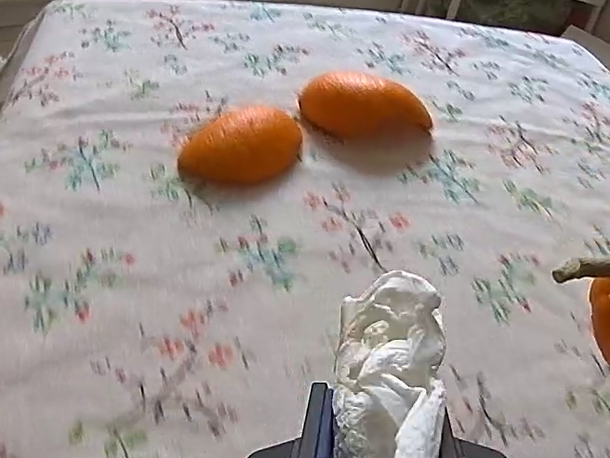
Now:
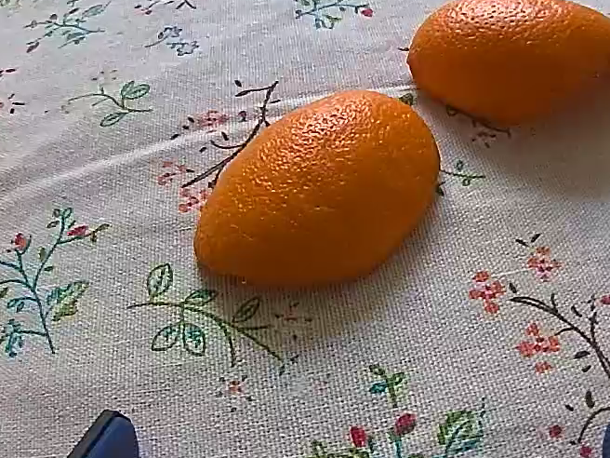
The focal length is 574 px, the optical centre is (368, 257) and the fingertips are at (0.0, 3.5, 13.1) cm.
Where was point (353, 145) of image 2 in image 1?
[262, 126]
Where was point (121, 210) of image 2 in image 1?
[140, 139]
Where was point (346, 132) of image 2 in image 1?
[260, 121]
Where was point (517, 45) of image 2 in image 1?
[354, 99]
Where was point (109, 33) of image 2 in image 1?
[134, 50]
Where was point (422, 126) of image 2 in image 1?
[298, 129]
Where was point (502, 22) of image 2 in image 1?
[349, 86]
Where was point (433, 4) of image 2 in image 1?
[319, 72]
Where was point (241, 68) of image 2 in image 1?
[210, 86]
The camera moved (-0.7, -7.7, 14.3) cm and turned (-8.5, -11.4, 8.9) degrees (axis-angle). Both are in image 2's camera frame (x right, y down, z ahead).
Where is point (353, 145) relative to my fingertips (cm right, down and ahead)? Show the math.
Match in image 1: (262, 126)
Lens distortion: small
Corrected for the turn = (262, 126) rotated by (8.5, 11.4, -8.9) degrees = (349, 46)
Shift in y = 46 − 145 = -99 px
Pixels from centre = 46 − 257 = -211 px
Depth = (focal length × move down − pixels from centre × move ahead) ÷ shift = (574 × (-7.7) − (-211) × 14.3) ÷ (-99) = (-4419.8 − (-3017.3)) ÷ (-99) = -1402.5 ÷ (-99) = 14.2 cm
Right of the camera = (x − centre x) × depth ÷ focal length = (353 − 368) × 14.2 ÷ 574 = -0.4 cm
Down from the camera = (y − centre y) × depth ÷ focal length = (145 − 257) × 14.2 ÷ 574 = -2.8 cm
Offset = (right, down, depth) − fingertips = (-0.4, -2.8, 14.2) − (0.0, 3.5, 13.1) = (-0.4, -6.3, 1.1) cm
Between the fingers? no
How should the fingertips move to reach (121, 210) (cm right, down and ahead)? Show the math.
Match in image 1: (140, 139)
Lens distortion: noticeable, but triangulation still works here
Corrected for the turn = (140, 139) rotated by (8.5, 11.4, -8.9) degrees = (237, 85)
Shift in y = 85 − 210 = -125 px
Pixels from centre = 85 − 257 = -172 px
Depth = (focal length × move down − pixels from centre × move ahead) ÷ shift = (574 × (-7.7) − (-172) × 14.3) ÷ (-125) = (-4419.8 − (-2459.6)) ÷ (-125) = -1960.2 ÷ (-125) = 15.7 cm
Right of the camera ≈ -7.2 cm
Down from the camera ≈ -1.4 cm
Offset = (right, down, depth) − fingertips = (-7.2, -1.4, 15.7) − (0.0, 3.5, 13.1) = (-7.2, -4.9, 2.6) cm
Between the fingers? no
